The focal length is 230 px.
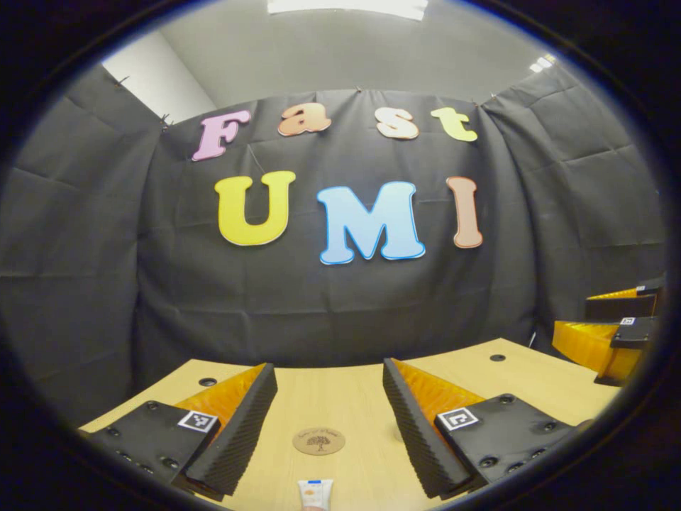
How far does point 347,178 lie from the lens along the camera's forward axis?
2.920ft

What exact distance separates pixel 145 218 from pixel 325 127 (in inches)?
40.23

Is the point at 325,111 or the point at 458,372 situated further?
the point at 325,111

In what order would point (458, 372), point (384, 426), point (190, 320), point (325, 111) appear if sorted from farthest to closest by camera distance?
point (325, 111) > point (190, 320) > point (458, 372) > point (384, 426)

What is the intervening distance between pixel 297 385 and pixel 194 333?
0.578m

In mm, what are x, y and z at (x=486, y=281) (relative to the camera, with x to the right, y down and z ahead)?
(681, 130, 891)

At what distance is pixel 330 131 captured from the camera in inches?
35.59

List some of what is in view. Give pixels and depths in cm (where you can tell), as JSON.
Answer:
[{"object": "round brown coaster", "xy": [318, 440]}, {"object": "wooden desktop", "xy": [344, 398], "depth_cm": 47.4}, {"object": "toothpaste tube", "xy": [315, 493]}, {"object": "black cloth wall", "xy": [330, 297], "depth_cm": 84.5}]

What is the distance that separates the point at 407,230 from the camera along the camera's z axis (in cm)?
87.2

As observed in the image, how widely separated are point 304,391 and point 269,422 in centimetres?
17.8

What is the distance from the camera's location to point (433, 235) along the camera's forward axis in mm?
878

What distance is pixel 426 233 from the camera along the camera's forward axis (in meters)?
0.879

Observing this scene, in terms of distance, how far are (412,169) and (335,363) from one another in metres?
0.987

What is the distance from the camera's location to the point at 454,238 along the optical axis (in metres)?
0.873

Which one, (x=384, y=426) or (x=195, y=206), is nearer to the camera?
(x=384, y=426)

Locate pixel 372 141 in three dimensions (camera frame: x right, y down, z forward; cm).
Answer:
(14.8, -58.7, 90.8)

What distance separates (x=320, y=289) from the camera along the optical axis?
846 millimetres

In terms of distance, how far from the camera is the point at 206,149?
869 mm
